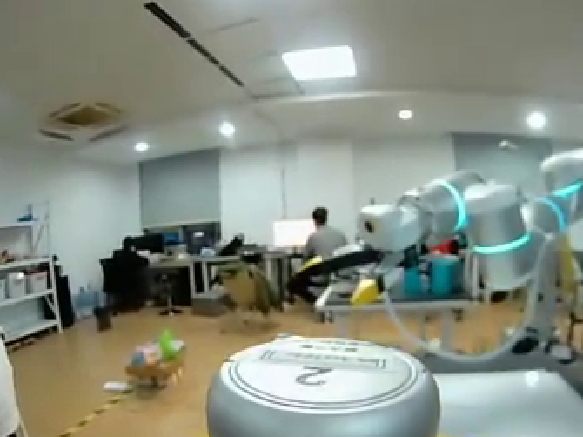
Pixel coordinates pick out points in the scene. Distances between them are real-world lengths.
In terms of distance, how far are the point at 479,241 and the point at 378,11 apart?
239.1 cm

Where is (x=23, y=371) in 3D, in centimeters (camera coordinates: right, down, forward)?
(-258.2, 127.1, 257.4)

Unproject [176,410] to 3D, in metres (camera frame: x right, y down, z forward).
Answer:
(-0.769, 1.187, 2.051)

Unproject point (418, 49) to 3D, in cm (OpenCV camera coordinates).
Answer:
(105.4, -152.9, 287.4)

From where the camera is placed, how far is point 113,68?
2.833 m

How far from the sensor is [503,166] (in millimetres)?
4499

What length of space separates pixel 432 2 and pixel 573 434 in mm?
2624

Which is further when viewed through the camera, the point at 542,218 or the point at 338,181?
the point at 338,181

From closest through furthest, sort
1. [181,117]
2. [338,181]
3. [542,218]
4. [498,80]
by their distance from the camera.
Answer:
1. [542,218]
2. [498,80]
3. [181,117]
4. [338,181]

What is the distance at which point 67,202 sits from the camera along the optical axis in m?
4.644

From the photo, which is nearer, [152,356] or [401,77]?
[152,356]

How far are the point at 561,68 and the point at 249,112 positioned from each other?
3.460 m

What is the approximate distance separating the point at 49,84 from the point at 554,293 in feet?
14.411

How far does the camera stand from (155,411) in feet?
6.637

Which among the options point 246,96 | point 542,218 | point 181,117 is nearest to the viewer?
point 542,218

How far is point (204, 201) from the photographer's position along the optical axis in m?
5.520

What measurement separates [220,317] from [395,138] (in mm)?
3346

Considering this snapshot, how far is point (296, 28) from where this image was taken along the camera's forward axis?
2.621m

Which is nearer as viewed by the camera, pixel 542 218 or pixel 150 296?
pixel 542 218

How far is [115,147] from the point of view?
16.277 feet

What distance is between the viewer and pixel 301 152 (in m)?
5.190

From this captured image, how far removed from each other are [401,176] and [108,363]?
13.608ft

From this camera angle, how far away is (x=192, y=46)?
272.9 cm
